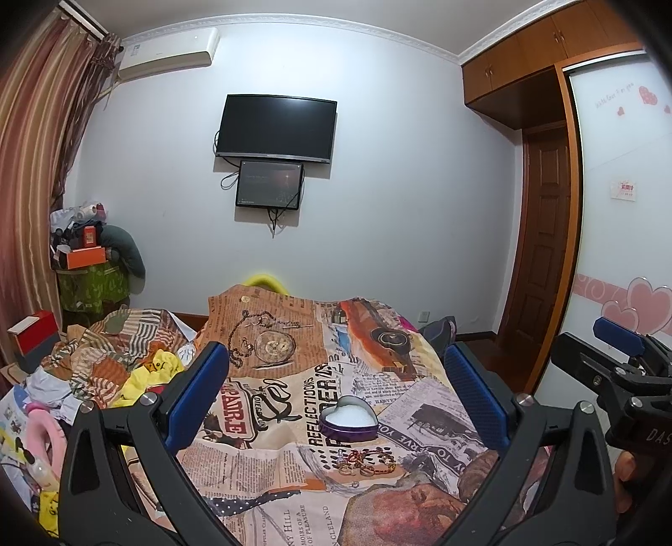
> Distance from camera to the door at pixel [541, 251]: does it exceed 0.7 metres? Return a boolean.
True
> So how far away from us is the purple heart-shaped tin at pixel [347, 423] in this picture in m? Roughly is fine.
0.4 metres.
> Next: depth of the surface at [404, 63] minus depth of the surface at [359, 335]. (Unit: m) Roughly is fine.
0.5 metres.
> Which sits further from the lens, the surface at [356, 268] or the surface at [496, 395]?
The surface at [356, 268].
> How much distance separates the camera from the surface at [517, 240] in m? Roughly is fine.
1.9 metres.
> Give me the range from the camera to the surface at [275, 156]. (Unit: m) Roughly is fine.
1.4 metres.
